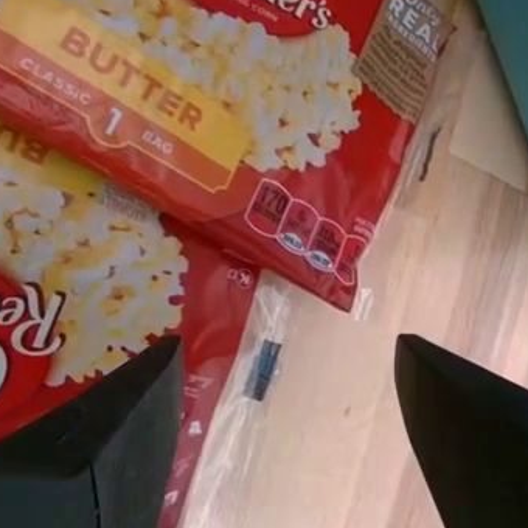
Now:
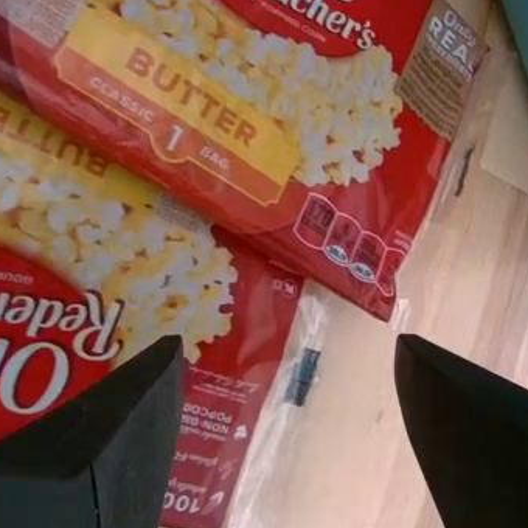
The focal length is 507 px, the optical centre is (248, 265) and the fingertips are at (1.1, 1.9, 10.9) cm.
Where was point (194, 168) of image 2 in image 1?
[135, 153]
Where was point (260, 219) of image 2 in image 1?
[208, 206]
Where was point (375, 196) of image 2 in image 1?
[332, 181]
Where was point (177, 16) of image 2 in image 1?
out of view
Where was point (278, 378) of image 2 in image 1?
[235, 371]
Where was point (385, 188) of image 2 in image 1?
[344, 173]
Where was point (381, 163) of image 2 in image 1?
[338, 147]
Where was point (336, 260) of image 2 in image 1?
[291, 248]
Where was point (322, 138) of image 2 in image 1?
[274, 121]
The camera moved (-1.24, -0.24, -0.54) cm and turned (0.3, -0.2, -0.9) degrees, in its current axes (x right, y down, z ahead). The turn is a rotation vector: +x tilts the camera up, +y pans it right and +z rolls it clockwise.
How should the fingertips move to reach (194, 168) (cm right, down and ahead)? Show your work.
In image 1: (135, 153)
Lens distortion: small
With the camera's turn undone = (135, 153) rotated by (-0.3, 0.2, 0.9) degrees = (139, 154)
Parallax in x = 139 - 194 = -55 px
Pixels from centre = 139 - 248 = -109 px
Depth = (focal length * move right - pixels from centre * move ahead) / parallax = (507 * (-1.24) - (-109) * (-0.54)) / (-55) = (-628.68 - 58.86) / (-55) = -687.54 / (-55) = 12.5 cm
Right of the camera = (x - centre x) * depth / focal length = (194 - 248) * 12.5 / 507 = -1.3 cm
Down from the camera = (y - centre y) * depth / focal length = (168 - 265) * 12.5 / 507 = -2.4 cm
Offset = (right, down, depth) - fingertips = (-1.3, -2.4, 12.5) - (1.1, 1.9, 10.9) = (-2.4, -4.3, 1.6) cm
Between the fingers? no
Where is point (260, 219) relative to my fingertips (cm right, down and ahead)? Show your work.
In image 1: (208, 206)
Lens distortion: small
With the camera's turn undone = (208, 206) rotated by (-0.3, 0.2, 0.9) degrees = (211, 208)
Parallax in x = 211 - 260 = -49 px
Pixels from centre = 211 - 248 = -37 px
Depth = (focal length * move right - pixels from centre * move ahead) / parallax = (507 * (-1.24) - (-37) * (-0.54)) / (-49) = (-628.68 - 19.98) / (-49) = -648.66 / (-49) = 13.2 cm
Right of the camera = (x - centre x) * depth / focal length = (260 - 248) * 13.2 / 507 = 0.3 cm
Down from the camera = (y - centre y) * depth / focal length = (219 - 265) * 13.2 / 507 = -1.2 cm
Offset = (right, down, depth) - fingertips = (0.3, -1.2, 13.2) - (1.1, 1.9, 10.9) = (-0.8, -3.1, 2.3) cm
Between the fingers? no
